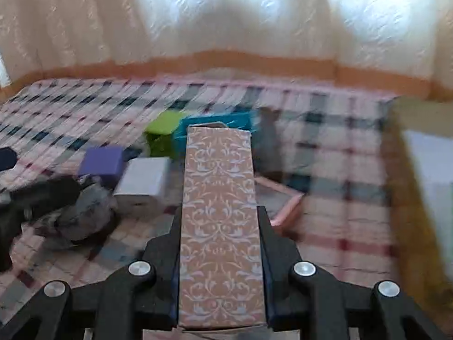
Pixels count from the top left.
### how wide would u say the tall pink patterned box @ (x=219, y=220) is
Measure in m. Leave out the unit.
0.025

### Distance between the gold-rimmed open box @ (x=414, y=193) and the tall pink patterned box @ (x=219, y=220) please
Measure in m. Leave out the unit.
0.127

